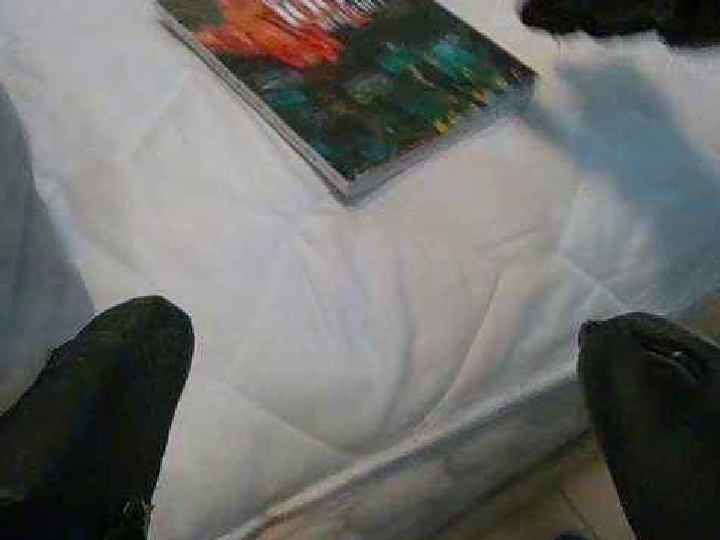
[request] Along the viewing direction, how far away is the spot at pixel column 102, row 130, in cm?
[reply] Close to 34.8 centimeters.
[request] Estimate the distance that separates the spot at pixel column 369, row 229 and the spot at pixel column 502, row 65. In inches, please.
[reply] Somewhere around 5.6 inches.
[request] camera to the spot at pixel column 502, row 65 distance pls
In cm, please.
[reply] Estimated at 38.5 centimeters.
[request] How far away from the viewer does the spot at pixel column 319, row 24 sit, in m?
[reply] I'd estimate 0.399 meters.
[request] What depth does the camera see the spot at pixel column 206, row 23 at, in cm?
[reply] It's 39.3 centimeters away.
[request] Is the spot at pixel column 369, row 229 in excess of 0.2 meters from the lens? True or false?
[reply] True.
